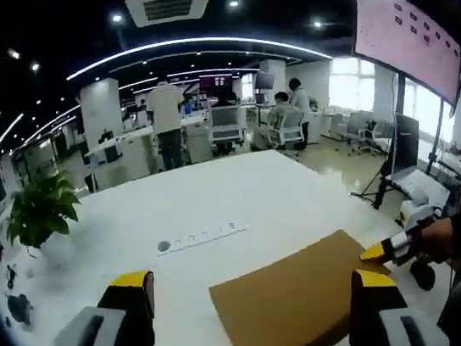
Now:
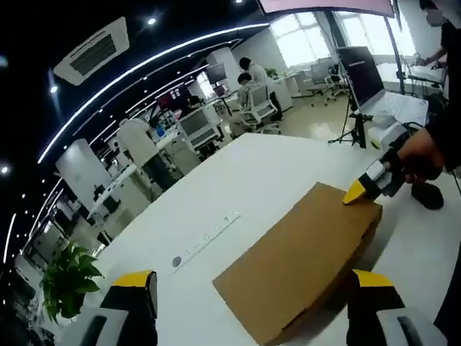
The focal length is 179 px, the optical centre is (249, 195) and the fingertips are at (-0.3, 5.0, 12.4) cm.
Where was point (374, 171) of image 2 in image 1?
[397, 240]
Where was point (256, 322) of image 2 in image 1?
out of view
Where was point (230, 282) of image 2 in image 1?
[227, 297]
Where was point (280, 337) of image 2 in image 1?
out of view
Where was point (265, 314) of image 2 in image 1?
[260, 341]
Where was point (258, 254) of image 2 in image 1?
[262, 281]
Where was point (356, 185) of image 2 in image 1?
[377, 246]
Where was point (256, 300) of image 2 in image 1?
[253, 325]
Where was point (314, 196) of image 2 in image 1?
[332, 242]
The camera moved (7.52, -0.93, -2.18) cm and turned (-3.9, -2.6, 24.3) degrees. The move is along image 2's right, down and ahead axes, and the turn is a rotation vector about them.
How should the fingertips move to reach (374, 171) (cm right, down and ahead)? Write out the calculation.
Same point in image 1: (397, 240)
Lens distortion: too large to triangulate
Depth ≈ 23.8 cm
Right of the camera ≈ 20.2 cm
Down from the camera ≈ -3.9 cm
From the fingertips = (right, down, depth) - fingertips = (20.2, -3.9, 23.8) - (-0.3, 5.0, 12.4) = (20.5, -8.9, 11.4) cm
Would closing now pinch that exact spot? no
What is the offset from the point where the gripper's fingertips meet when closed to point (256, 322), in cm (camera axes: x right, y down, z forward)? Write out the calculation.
Same point in image 1: out of view, so can't triangulate
Depth ≈ 20.6 cm
Right of the camera ≈ 1.0 cm
Down from the camera ≈ 17.9 cm
From the fingertips = (right, down, depth) - fingertips = (1.0, 17.9, 20.6) - (-0.3, 5.0, 12.4) = (1.3, 12.9, 8.2) cm
Would closing now pinch that exact spot? no
